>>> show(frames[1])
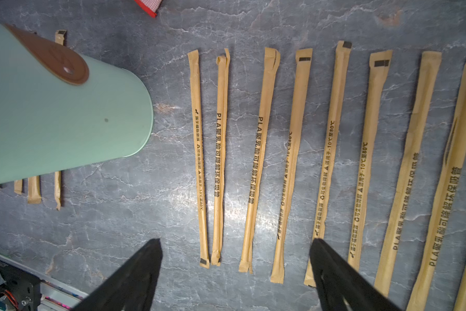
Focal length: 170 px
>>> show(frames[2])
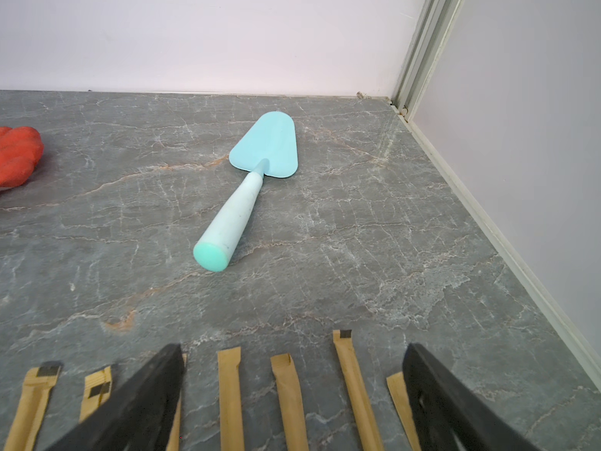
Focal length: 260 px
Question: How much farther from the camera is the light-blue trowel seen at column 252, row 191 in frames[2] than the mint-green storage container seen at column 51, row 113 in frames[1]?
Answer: 4.6 inches.

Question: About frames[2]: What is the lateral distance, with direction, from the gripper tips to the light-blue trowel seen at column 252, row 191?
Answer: 1.4 inches left.

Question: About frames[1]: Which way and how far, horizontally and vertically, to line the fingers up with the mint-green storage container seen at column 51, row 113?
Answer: 4.8 inches left, then 2.2 inches up.

